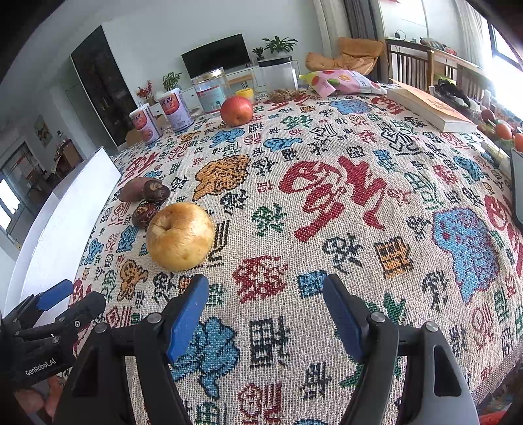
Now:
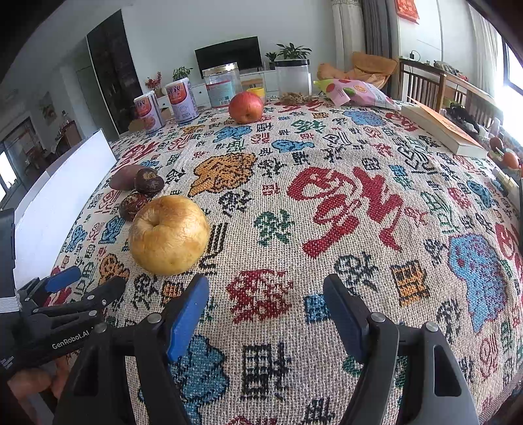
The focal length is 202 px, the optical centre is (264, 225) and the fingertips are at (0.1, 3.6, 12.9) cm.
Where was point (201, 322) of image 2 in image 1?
[214, 306]
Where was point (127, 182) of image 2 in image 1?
[136, 194]
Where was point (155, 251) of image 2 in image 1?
[171, 250]
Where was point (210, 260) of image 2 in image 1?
[217, 253]
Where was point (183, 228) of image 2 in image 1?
[191, 228]
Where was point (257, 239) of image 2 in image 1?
[255, 231]
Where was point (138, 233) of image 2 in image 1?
[154, 238]
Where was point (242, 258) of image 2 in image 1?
[243, 249]
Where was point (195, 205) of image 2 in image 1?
[200, 209]
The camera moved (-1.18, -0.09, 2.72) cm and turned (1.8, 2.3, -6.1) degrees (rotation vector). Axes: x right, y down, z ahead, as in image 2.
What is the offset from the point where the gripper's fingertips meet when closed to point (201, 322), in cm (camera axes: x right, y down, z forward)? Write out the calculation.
Same point in image 1: (214, 306)
Lens distortion: too large to triangulate
Estimated depth ~ 12.7 cm
Right of the camera ~ -4.5 cm
Down from the camera ~ 7.0 cm
Offset = (right, down, depth) - fingertips = (-4.5, 7.0, 12.7) - (0.1, 3.6, 12.9) = (-4.6, 3.4, -0.2) cm
Between the fingers? no
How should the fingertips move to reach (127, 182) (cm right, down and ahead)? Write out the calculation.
Same point in image 1: (136, 194)
Lens distortion: too large to triangulate
Estimated depth ~ 25.2 cm
Right of the camera ~ -20.9 cm
Down from the camera ~ -6.5 cm
Offset = (right, down, depth) - fingertips = (-20.9, -6.5, 25.2) - (0.1, 3.6, 12.9) = (-21.0, -10.1, 12.3) cm
Between the fingers? no
